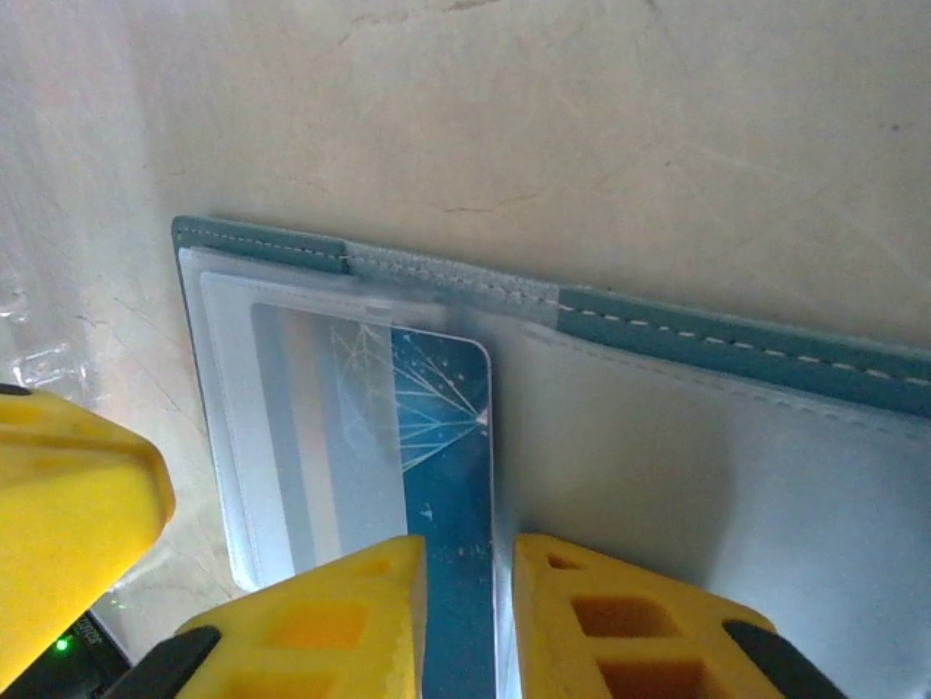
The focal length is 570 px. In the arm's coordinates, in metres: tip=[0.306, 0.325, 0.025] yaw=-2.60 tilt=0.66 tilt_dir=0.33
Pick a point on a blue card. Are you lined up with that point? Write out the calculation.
Blue card: at (437, 423)
Going straight down, the gripper lands at: (472, 562)
Error right in the image ≈ -0.007 m
Error up in the image ≈ 0.023 m
Image right, in the arm's axes = (cos(yaw), sin(yaw)) = (cos(-2.60), sin(-2.60)) = (-0.857, -0.516)
Image up, in the arm's axes = (-sin(yaw), cos(yaw)) = (0.516, -0.857)
Move = error right × image right + error up × image up = -0.007 × (-0.857, -0.516) + 0.023 × (0.516, -0.857) = (0.018, -0.016) m
New position = tip + move = (0.306, 0.325) + (0.018, -0.016) = (0.324, 0.309) m
Length of the move = √(0.018² + (-0.016)²) = 0.024 m
Lined up (within 0.02 m)? 0.024 ≥ 0.02, so no
